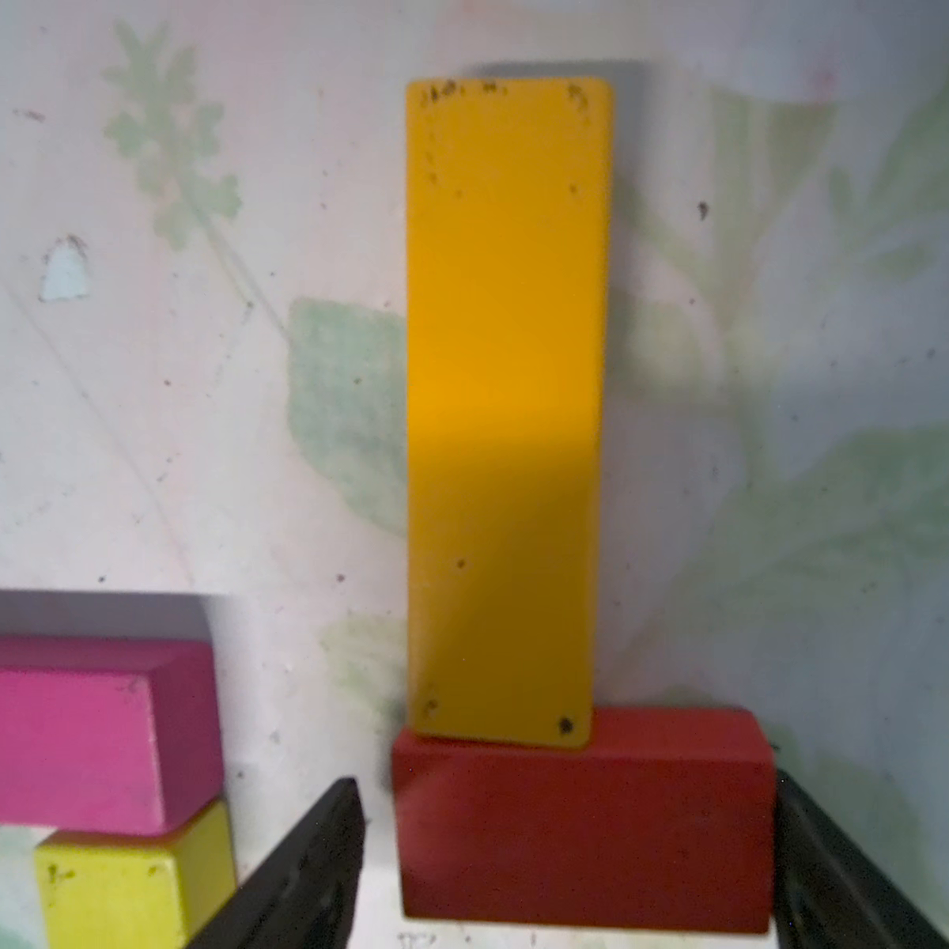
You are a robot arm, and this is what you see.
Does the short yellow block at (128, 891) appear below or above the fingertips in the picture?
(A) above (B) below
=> (B) below
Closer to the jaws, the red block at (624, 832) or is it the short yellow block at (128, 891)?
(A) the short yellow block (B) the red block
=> (B) the red block
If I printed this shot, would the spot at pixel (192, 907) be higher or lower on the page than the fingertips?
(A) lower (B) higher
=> (A) lower
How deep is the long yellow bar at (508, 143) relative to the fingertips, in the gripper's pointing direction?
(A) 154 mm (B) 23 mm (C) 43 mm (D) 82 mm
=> (B) 23 mm
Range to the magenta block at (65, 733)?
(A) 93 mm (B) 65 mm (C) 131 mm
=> (A) 93 mm
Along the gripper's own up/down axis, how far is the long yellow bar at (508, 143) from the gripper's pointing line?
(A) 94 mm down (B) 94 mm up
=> (B) 94 mm up
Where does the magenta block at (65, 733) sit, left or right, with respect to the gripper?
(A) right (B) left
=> (B) left
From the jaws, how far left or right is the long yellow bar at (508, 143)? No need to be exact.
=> 9 mm to the left
